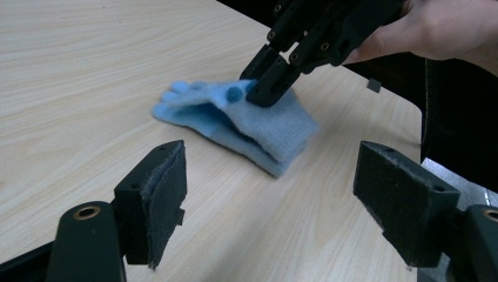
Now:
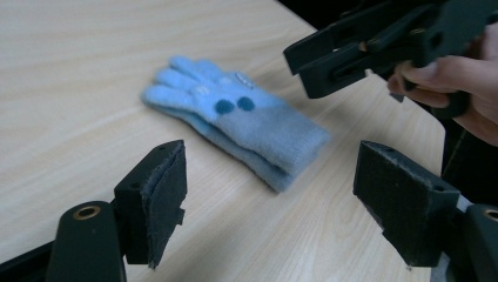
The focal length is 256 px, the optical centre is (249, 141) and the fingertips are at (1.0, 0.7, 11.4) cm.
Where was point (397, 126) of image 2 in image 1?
[376, 113]
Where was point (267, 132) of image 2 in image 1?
[263, 123]
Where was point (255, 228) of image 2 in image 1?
[261, 208]
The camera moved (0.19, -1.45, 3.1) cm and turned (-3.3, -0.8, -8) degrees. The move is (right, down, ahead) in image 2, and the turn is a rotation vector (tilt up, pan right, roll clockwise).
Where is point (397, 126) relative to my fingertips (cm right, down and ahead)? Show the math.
Same point in image 1: (376, 113)
Lens distortion: small, but the point shifts too little to triangulate reliably
Depth ≈ 31.1 cm
Right of the camera ≈ 18.2 cm
Down from the camera ≈ -1.8 cm
Offset = (right, down, depth) − fingertips = (18.2, -1.8, 31.1) − (1.0, 0.7, 11.4) = (17.2, -2.5, 19.7) cm
Between the fingers? no
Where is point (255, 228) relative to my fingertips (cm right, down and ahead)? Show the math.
Same point in image 1: (261, 208)
Lens distortion: small
Without the rotation = (261, 208) rotated by (3.3, 0.8, 8) degrees = (256, 194)
Shift in y = 194 − 228 = -34 px
Pixels from centre = 194 − 141 = 53 px
Depth = (focal length × move down − pixels from centre × move ahead) ÷ shift = (256 × (-1.45) − 53 × 3.1) ÷ (-34) = (-371.2 − 164.3) ÷ (-34) = -535.5 ÷ (-34) = 15.8 cm
Right of the camera = (x − centre x) × depth ÷ focal length = (255 − 249) × 15.8 ÷ 256 = 0.4 cm
Down from the camera = (y − centre y) × depth ÷ focal length = (228 − 141) × 15.8 ÷ 256 = 5.4 cm
Offset = (right, down, depth) − fingertips = (0.4, 5.4, 15.8) − (1.0, 0.7, 11.4) = (-0.6, 4.7, 4.4) cm
Between the fingers? no
